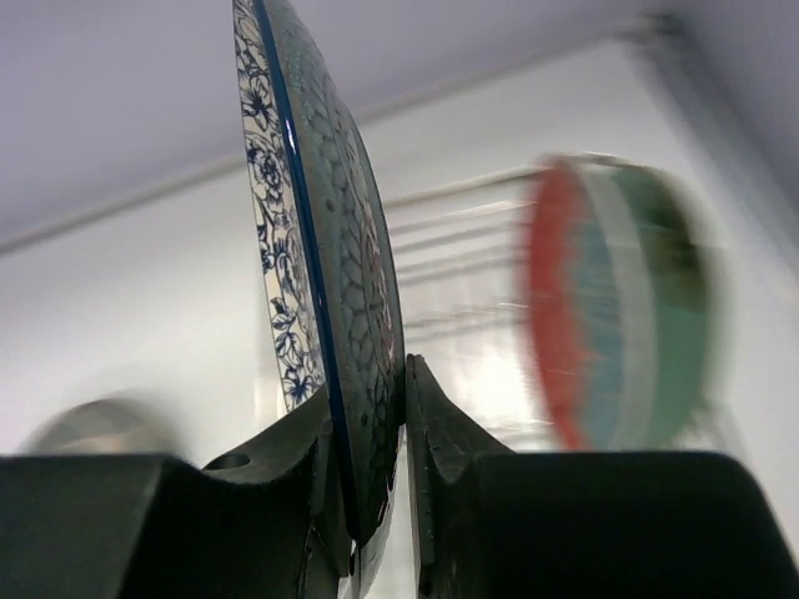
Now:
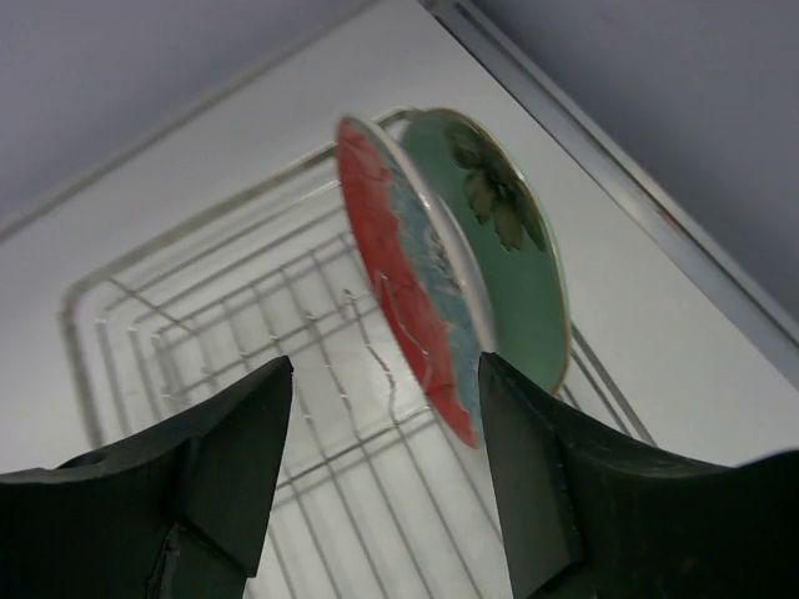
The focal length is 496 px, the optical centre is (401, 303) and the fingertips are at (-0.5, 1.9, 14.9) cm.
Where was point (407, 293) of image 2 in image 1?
[558, 316]
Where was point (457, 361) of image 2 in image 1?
[592, 388]
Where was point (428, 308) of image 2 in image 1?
[577, 334]
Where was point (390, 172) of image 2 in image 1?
[583, 214]
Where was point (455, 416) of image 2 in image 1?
[569, 436]
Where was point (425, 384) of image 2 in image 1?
[552, 401]
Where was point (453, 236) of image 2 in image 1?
[634, 283]
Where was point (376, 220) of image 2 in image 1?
[548, 247]
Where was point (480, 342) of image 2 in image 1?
[625, 377]
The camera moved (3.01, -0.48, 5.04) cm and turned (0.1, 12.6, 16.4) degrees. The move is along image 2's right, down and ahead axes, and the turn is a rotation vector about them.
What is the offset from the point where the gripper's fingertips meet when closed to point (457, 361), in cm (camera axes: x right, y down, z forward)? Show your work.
In image 1: (592, 388)
Lens distortion: small
With the camera's turn undone = (592, 388) rotated by (-0.1, -12.6, -16.4) degrees = (491, 345)
Disparity in x = 491 - 457 = 34 px
Pixels from centre = 491 - 401 = 90 px
Depth = (focal length * move right - pixels from centre * move ahead) / disparity = (496 * 3.01 - 90 * 5.04) / 34 = (1492.96 - 453.6) / 34 = 1039.36 / 34 = 30.6 cm
Right of the camera = (x - centre x) * depth / focal length = (457 - 401) * 30.6 / 496 = 3.5 cm
Down from the camera = (y - centre y) * depth / focal length = (361 - 303) * 30.6 / 496 = 3.6 cm
From the fingertips = (right, down, depth) - fingertips = (3.5, 3.6, 30.6) - (-0.5, 1.9, 14.9) = (4.0, 1.7, 15.7) cm
Would the fingertips close on that exact spot? no
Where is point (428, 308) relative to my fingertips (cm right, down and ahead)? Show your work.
In image 1: (577, 334)
Lens distortion: small
With the camera's turn undone = (577, 334) rotated by (-0.1, -12.6, -16.4) degrees = (464, 300)
Disparity in x = 464 - 428 = 36 px
Pixels from centre = 464 - 401 = 63 px
Depth = (focal length * move right - pixels from centre * move ahead) / disparity = (496 * 3.01 - 63 * 5.04) / 36 = (1492.96 - 317.52) / 36 = 1175.44 / 36 = 32.7 cm
Right of the camera = (x - centre x) * depth / focal length = (428 - 401) * 32.7 / 496 = 1.8 cm
Down from the camera = (y - centre y) * depth / focal length = (308 - 303) * 32.7 / 496 = 0.3 cm
From the fingertips = (right, down, depth) - fingertips = (1.8, 0.3, 32.7) - (-0.5, 1.9, 14.9) = (2.3, -1.6, 17.8) cm
Would the fingertips close on that exact spot? no
